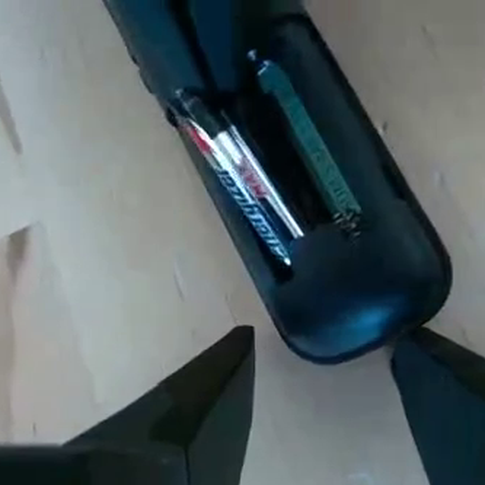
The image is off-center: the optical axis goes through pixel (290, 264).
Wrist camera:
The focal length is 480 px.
Question: From the spot where the gripper fingertips meet, where is the green strip? I want three numbers in m, along the camera axes x right, y down, z forward.
Answer: -0.006, -0.042, -0.015

Question: Work out the vector from the gripper's fingertips to the black remote, giving x, y, z in m along the camera axes x right, y down, z forward.
Answer: -0.007, -0.036, -0.015

